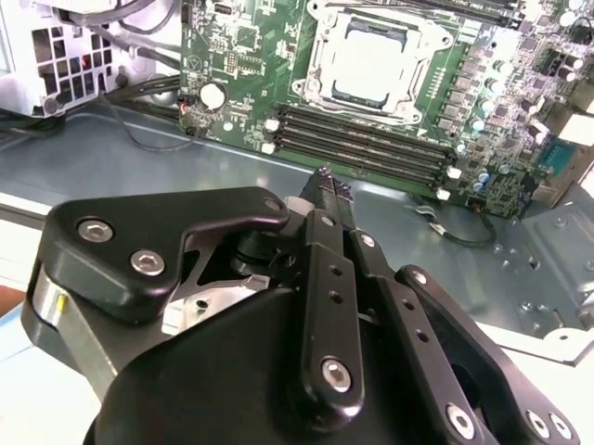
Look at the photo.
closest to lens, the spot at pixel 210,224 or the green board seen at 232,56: spot at pixel 210,224
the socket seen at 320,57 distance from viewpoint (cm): 26.8
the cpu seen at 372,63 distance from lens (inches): 10.3
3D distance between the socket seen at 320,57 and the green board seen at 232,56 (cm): 6.9
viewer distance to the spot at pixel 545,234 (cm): 24.1
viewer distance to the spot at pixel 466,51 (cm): 25.3
